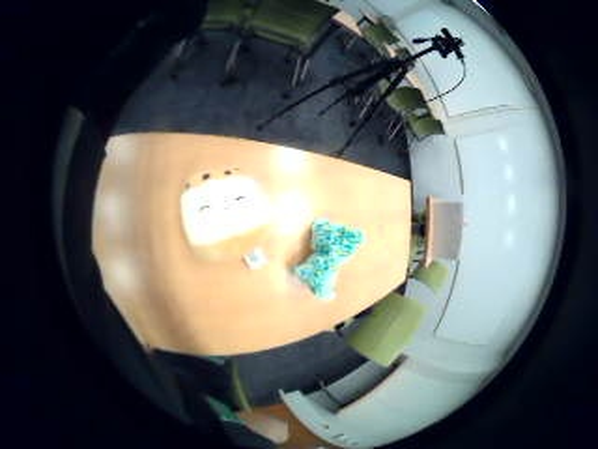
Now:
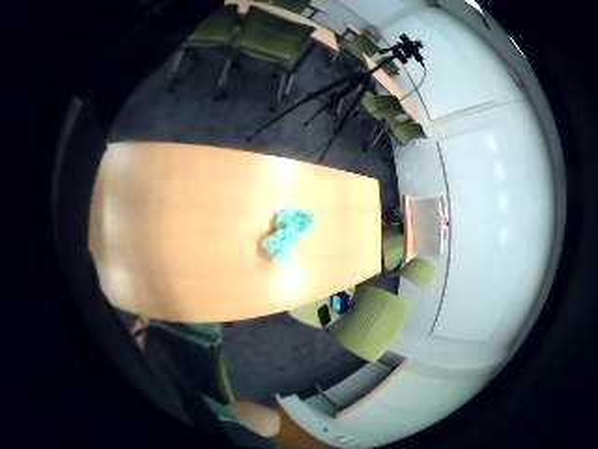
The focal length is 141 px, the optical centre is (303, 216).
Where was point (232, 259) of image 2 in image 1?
[256, 287]
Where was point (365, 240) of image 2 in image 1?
[396, 249]
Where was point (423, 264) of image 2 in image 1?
[437, 267]
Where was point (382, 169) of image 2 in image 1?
[398, 164]
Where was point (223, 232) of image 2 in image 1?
[243, 256]
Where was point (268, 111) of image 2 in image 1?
[281, 98]
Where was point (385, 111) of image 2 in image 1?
[406, 104]
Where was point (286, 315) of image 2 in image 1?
hidden
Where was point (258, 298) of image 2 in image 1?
[286, 325]
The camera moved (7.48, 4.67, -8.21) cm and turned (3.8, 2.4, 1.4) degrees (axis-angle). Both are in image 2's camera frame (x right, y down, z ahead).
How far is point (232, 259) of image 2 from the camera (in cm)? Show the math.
In image 1: (256, 287)
Lens distortion: too large to triangulate
Depth ~ 30.2 cm
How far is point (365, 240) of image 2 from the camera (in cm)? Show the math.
In image 1: (396, 249)
Lens distortion: too large to triangulate
Depth ~ 54.3 cm
